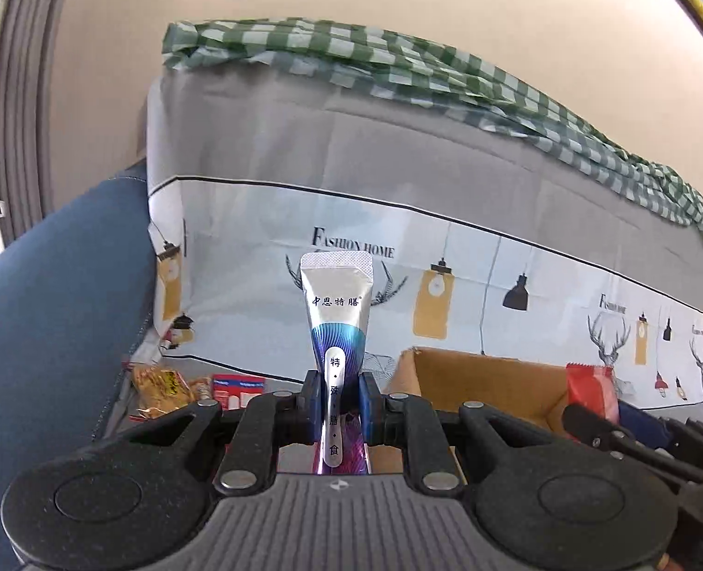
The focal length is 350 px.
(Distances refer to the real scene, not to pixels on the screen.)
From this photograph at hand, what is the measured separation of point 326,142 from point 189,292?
0.305 metres

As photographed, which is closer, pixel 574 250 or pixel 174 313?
pixel 174 313

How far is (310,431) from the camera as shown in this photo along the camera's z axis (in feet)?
0.315

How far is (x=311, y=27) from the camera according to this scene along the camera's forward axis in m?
0.450

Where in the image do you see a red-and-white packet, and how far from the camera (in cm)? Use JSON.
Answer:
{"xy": [238, 390], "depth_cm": 38.1}

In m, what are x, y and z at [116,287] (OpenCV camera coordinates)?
(-0.251, 0.001, 0.308)

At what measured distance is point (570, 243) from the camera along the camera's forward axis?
578 millimetres

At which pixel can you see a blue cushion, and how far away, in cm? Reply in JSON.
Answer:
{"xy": [50, 311], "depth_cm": 21.3}

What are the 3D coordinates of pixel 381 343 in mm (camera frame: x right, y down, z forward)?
(47, 89, 527)

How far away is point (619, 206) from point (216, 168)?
31.82 inches

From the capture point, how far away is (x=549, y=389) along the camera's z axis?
398mm

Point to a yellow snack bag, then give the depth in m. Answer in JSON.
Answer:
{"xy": [159, 388], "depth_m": 0.317}

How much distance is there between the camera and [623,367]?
0.605 m

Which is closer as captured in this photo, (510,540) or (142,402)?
(510,540)

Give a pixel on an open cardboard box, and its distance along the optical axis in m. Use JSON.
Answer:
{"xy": [481, 381], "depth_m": 0.375}

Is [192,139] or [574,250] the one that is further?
[574,250]

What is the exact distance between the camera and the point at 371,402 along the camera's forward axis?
0.105 m

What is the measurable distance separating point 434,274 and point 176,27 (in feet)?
1.811

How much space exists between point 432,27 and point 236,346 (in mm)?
691

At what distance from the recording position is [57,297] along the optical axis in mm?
227

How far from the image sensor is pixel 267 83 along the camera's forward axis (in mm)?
431
